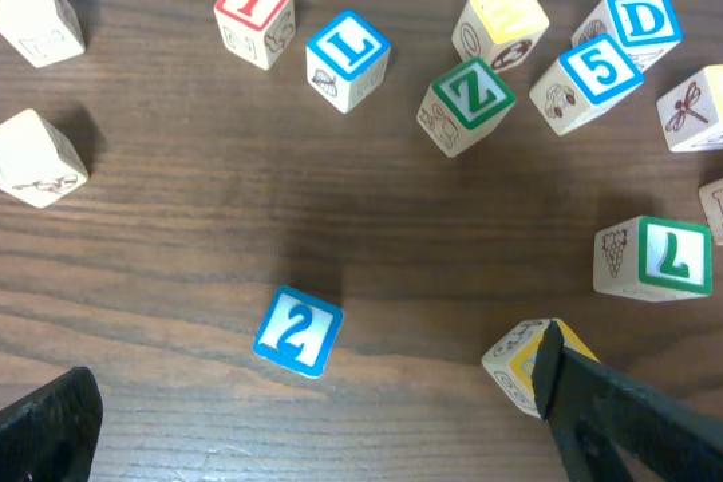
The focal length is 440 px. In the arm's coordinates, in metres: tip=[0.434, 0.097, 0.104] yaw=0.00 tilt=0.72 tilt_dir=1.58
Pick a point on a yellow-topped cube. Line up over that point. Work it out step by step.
Yellow-topped cube: pixel (501, 27)
Going straight down, the gripper lands at: (311, 382)
Error right in the picture ≈ 0.093 m
Error up in the picture ≈ 0.166 m
Picture right, in the arm's axes = (cos(yaw), sin(yaw)) = (cos(0.00), sin(0.00)) = (1.000, 0.000)
Picture up, in the arm's axes = (-sin(yaw), cos(yaw)) = (0.000, 1.000)
Move = error right × picture right + error up × picture up = 0.093 × (1.000, 0.000) + 0.166 × (0.000, 1.000) = (0.093, 0.166) m
Target = tip + move = (0.434, 0.097) + (0.093, 0.166) = (0.527, 0.263) m
Length of the move = √(0.093² + 0.166²) = 0.190 m
Lined up to begin with (within 0.02 m)? 0.190 ≥ 0.02, so no
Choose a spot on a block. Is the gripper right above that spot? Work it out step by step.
Block: pixel (27, 153)
Going straight down, the gripper lands at: (311, 382)
Error right in the picture ≈ -0.128 m
Error up in the picture ≈ 0.099 m
Picture right, in the arm's axes = (cos(yaw), sin(yaw)) = (cos(0.00), sin(0.00)) = (1.000, 0.000)
Picture up, in the arm's axes = (-sin(yaw), cos(yaw)) = (0.000, 1.000)
Move = error right × picture right + error up × picture up = -0.128 × (1.000, 0.000) + 0.099 × (0.000, 1.000) = (-0.128, 0.099) m
Target = tip + move = (0.434, 0.097) + (-0.128, 0.099) = (0.306, 0.196) m
Length of the move = √((-0.128)² + 0.099²) = 0.162 m
Lined up (within 0.02 m)? 0.162 ≥ 0.02, so no
